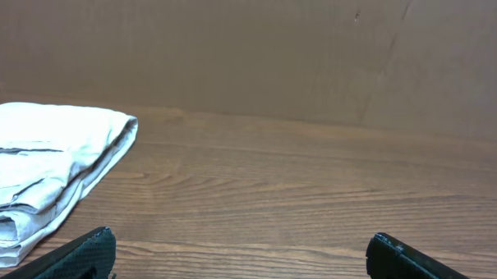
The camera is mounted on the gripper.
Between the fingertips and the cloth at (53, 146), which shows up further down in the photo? the fingertips
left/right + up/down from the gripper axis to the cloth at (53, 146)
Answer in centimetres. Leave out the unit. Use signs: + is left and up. [23.5, -7.0]
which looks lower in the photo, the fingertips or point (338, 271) point (338, 271)
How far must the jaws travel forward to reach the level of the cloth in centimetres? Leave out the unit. 22.4
